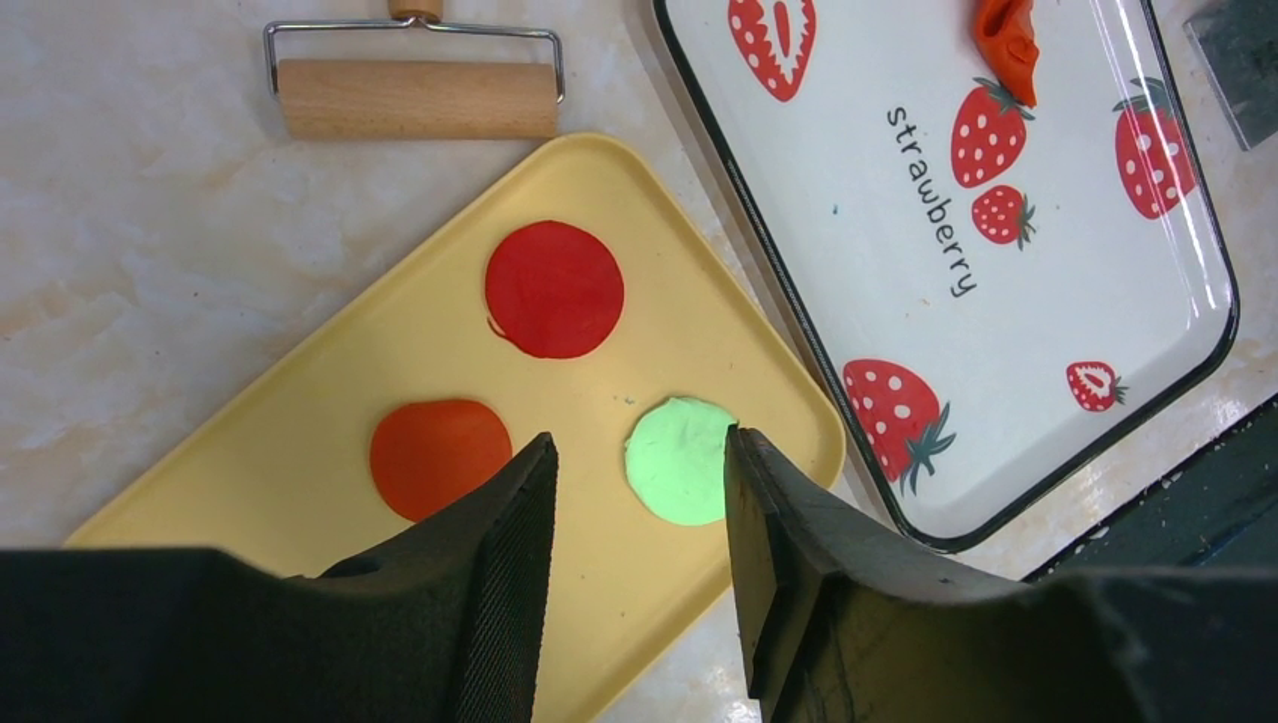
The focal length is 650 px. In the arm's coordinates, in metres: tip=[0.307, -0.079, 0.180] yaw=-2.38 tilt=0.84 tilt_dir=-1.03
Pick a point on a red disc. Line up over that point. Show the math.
Red disc: at (552, 285)
Where the gripper would land: (570, 385)
Offset right in the picture ≈ -0.010 m
Offset up in the picture ≈ 0.046 m
Picture right, in the arm's axes = (cos(yaw), sin(yaw)) = (cos(-2.38), sin(-2.38)) = (-0.724, -0.690)
Picture up, in the arm's axes = (-sin(yaw), cos(yaw)) = (0.690, -0.724)
Move = offset right · picture right + offset up · picture up = -0.010 · (-0.724, -0.690) + 0.046 · (0.690, -0.724) = (0.039, -0.026) m
Goal = tip + move = (0.307, -0.079) + (0.039, -0.026) = (0.346, -0.105) m
Distance to move = √(0.039² + (-0.026)²) = 0.047 m
Lined up before moving (within 0.02 m)? 0.047 ≥ 0.02, so no
